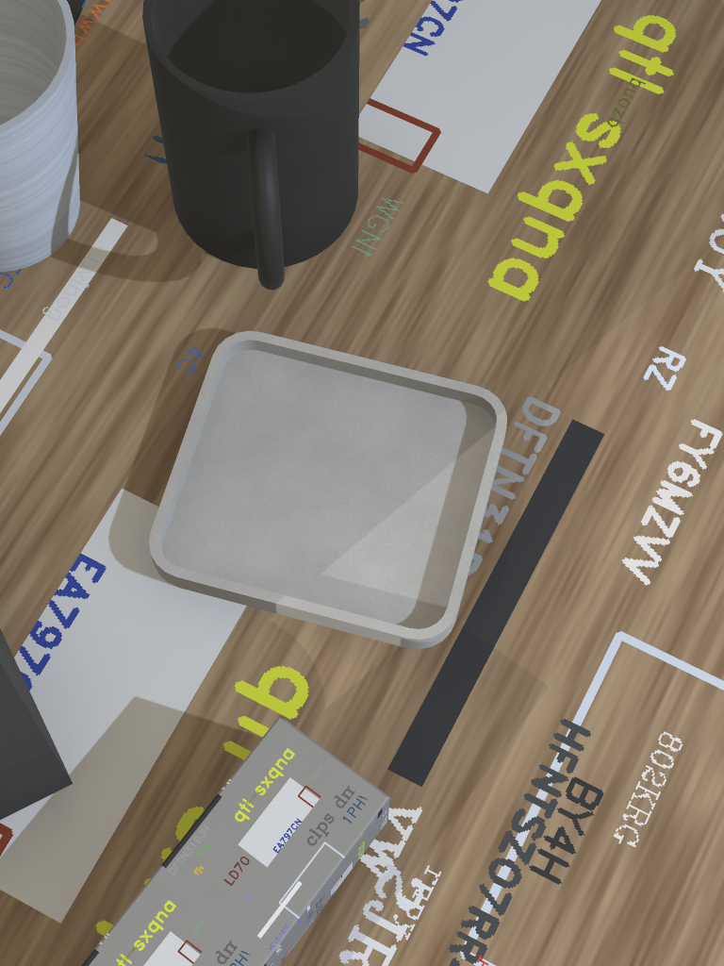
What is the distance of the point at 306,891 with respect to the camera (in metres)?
0.56

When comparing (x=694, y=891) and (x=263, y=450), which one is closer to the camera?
(x=694, y=891)

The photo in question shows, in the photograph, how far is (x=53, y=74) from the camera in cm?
65.9

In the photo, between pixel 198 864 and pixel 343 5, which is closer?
pixel 198 864

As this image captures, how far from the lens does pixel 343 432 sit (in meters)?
0.66

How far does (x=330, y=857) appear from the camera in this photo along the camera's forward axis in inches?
22.10

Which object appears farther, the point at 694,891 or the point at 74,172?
the point at 74,172

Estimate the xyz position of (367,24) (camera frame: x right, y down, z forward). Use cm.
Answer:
(0.2, -19.9, 74.5)

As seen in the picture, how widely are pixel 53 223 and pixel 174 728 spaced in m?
0.21

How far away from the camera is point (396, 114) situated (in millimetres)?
726

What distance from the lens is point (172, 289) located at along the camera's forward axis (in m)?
0.69

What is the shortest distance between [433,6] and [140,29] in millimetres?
128

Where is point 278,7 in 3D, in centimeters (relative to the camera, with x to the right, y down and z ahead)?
(-3.2, -18.3, 65.9)

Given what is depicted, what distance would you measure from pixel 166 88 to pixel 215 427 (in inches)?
5.15

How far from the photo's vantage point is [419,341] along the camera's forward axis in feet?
2.24

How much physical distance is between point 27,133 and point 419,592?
8.56 inches

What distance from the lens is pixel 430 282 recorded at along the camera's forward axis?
2.273ft
